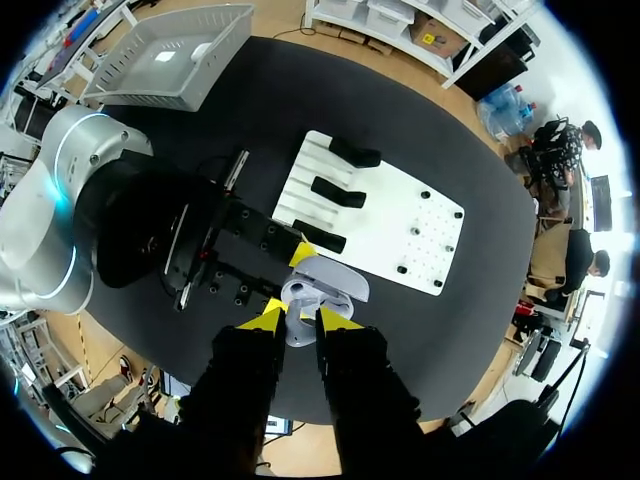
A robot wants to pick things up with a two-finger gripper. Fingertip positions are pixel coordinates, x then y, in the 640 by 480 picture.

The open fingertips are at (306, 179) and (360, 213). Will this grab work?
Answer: Yes

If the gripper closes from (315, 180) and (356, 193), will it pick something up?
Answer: No

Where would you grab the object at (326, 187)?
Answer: [[329, 210], [340, 180]]

